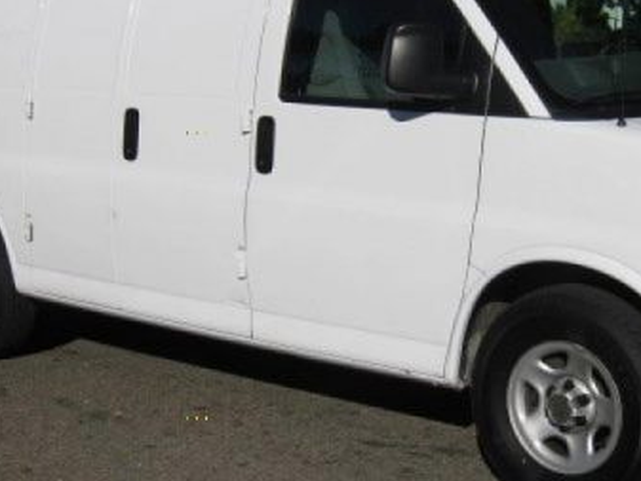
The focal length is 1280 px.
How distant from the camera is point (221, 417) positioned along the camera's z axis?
5687 mm

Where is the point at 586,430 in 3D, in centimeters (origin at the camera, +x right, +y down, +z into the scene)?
(93, 66, 440)

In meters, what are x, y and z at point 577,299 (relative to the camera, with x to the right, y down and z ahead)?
(0.88, 0.20, 4.31)

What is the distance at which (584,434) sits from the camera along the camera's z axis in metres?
4.41

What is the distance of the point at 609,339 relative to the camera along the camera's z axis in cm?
420

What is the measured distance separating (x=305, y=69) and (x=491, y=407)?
5.09 feet

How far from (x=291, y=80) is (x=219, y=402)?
1.62 meters

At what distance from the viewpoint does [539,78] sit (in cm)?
450

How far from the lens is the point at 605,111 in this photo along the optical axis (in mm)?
4443

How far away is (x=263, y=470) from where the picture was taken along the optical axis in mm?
4984

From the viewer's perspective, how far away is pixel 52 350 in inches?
273

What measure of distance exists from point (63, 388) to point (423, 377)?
2.12m

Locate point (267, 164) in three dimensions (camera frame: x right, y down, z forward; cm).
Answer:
(-21, -31, 517)

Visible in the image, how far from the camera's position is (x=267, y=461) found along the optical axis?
509 centimetres

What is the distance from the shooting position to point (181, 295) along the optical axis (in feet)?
18.3

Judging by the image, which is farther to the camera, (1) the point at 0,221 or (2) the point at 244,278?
(1) the point at 0,221

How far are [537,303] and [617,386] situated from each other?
40cm

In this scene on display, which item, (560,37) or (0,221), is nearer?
(560,37)

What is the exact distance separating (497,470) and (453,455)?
1.69ft

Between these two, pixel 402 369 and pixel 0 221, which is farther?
pixel 0 221

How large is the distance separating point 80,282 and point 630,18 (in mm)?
2786
